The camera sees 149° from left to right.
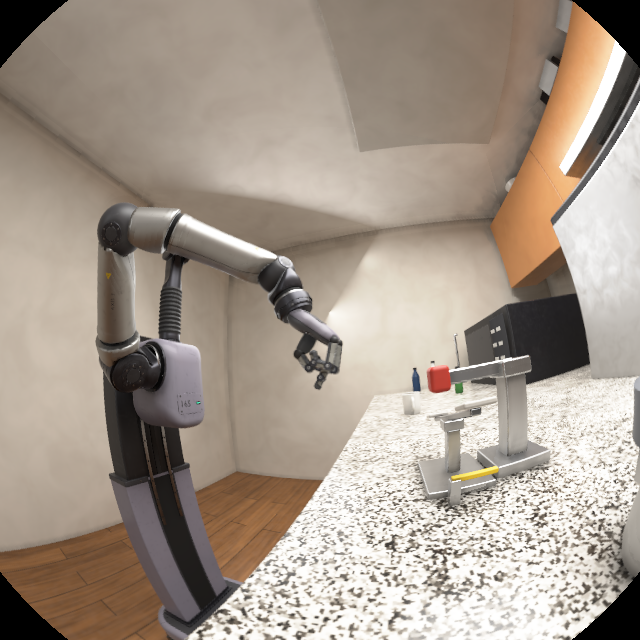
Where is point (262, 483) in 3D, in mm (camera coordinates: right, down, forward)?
(-605, 1720, 2138)

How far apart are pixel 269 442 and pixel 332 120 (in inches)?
118.77

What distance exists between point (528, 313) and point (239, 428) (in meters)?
2.941

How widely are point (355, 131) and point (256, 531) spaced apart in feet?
9.385

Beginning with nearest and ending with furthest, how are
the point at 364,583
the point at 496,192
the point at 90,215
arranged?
the point at 364,583, the point at 90,215, the point at 496,192

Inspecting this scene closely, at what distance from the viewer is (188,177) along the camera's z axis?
62.23 inches

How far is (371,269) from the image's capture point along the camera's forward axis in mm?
2571

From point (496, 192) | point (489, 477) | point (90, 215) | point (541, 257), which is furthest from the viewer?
point (496, 192)

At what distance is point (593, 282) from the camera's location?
52.2cm

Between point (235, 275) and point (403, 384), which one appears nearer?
point (235, 275)

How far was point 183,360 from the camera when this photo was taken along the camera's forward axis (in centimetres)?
52.6

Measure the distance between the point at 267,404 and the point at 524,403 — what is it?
2.564m

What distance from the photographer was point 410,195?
6.763 ft

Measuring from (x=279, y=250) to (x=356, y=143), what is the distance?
1713mm

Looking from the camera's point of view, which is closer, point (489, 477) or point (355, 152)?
point (489, 477)

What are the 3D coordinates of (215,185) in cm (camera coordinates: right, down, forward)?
(-89.1, -114.7, 174.5)

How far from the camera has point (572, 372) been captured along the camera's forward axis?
0.857 meters

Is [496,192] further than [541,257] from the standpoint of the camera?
Yes

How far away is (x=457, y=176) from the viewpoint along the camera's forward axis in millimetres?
1740

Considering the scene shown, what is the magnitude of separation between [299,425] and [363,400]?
72.5 centimetres

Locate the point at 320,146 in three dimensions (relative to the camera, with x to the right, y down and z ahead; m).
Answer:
(0.004, -1.280, 1.498)

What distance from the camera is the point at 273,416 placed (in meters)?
2.505

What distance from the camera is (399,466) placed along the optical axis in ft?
1.385
